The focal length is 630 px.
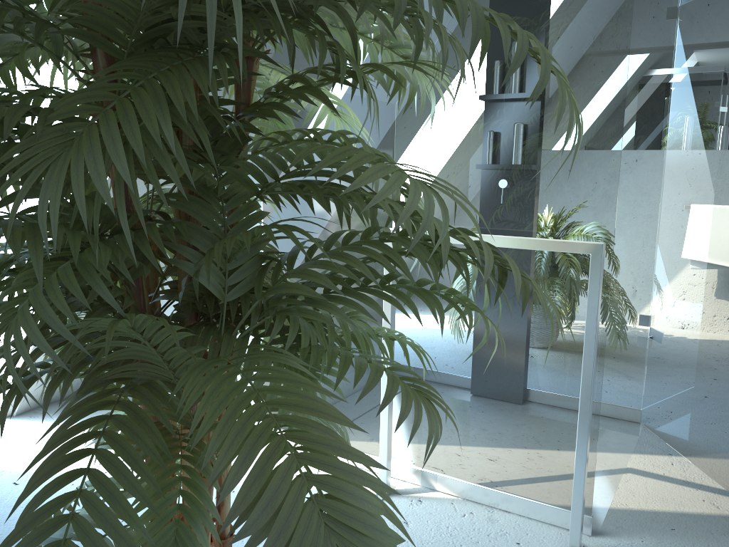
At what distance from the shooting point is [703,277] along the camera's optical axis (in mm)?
2257

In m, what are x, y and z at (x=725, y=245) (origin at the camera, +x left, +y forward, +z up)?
(-1.22, 2.14, 0.10)

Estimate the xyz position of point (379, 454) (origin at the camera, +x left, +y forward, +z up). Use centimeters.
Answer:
(-5, 218, -62)

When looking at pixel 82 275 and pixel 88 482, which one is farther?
pixel 88 482

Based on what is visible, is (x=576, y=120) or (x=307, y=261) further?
(x=307, y=261)

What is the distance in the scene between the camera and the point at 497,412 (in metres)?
1.93

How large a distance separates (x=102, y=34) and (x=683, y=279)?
2239 mm

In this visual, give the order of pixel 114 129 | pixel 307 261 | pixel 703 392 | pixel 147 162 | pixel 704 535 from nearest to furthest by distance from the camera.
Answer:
pixel 114 129, pixel 147 162, pixel 307 261, pixel 704 535, pixel 703 392

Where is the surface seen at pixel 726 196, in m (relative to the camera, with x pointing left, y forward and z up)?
(-1.22, 2.13, 0.26)

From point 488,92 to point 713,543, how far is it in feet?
4.74

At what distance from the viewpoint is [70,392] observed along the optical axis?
283 centimetres

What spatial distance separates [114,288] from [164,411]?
0.18 m

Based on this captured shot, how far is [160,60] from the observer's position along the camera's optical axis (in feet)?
2.28

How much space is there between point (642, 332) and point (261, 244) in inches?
88.1

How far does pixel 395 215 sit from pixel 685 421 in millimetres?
2017

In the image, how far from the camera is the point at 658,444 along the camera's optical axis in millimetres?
2470

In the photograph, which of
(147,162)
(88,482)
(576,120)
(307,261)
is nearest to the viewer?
(147,162)

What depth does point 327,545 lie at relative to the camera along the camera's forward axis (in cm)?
50

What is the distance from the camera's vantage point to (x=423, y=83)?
1093 millimetres

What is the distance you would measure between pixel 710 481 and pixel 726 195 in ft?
3.22

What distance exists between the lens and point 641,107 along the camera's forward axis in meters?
2.53

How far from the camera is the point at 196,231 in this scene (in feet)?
2.56
